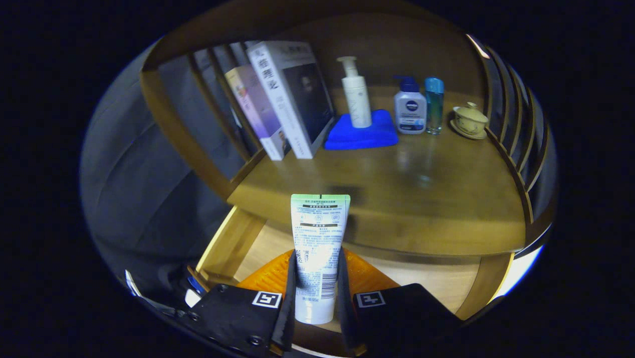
Input: how far away is the open drawer located at (422, 279) from the glossy varnished wooden tabletop located at (397, 199)
In cm, please. Roughly is fine.
Output: 18cm
Input: Say how much deeper the glossy varnished wooden tabletop located at (397, 199) sits than the spot at (314, 214). In cm, please. Roughly is fine.
Output: 7cm
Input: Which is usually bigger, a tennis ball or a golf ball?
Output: A tennis ball.
Input: Please tell me the depth of the open drawer located at (422, 279) as seen from the camera. In cm, please. Roughly is fine.
Output: 18cm
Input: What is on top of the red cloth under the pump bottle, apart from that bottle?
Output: The cloth is blue, not red, and only the bottle is on it.
Input: Please tell me the depth of the white plastic tube located at (318, 249) as seen from the camera. In cm, please. Roughly is fine.
Output: 12cm
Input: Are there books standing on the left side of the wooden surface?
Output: Yes, books are standing on the left side.
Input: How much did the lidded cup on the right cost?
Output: I can't tell its price from the photo.
